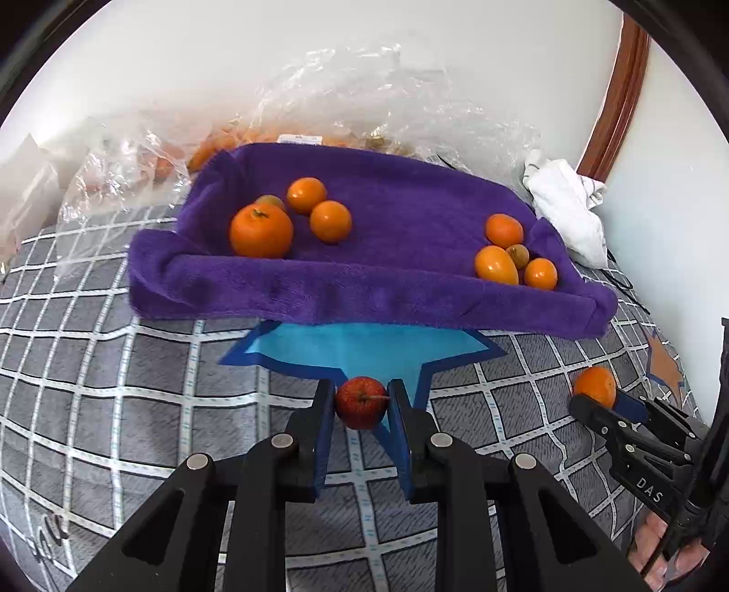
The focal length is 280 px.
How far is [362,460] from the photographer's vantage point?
0.119 metres

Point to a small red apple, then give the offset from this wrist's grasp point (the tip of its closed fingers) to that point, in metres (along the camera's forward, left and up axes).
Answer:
[361, 401], offset (-0.021, -0.001, 0.000)

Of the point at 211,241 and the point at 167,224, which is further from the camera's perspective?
the point at 167,224

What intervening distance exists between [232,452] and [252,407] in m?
0.025

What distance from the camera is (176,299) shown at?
133mm

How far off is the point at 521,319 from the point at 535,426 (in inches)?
3.07

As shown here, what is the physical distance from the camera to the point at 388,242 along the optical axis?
0.220 m

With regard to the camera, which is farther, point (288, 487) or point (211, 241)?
point (211, 241)

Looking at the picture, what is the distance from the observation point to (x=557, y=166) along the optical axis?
1.020ft

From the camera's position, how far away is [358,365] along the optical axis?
0.152 metres

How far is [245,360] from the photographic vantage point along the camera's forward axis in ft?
0.453

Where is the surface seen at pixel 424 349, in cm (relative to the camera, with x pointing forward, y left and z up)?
(16.7, -3.9, -2.0)

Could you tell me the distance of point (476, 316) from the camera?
0.173 metres

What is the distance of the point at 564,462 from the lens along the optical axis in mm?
126

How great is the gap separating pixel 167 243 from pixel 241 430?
4.18 inches

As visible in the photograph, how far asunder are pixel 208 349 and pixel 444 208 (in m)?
0.267

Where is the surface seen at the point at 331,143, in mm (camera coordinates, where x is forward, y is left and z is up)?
(291, 36, 209)

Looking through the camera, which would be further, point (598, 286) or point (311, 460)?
point (598, 286)

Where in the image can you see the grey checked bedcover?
(114, 387)
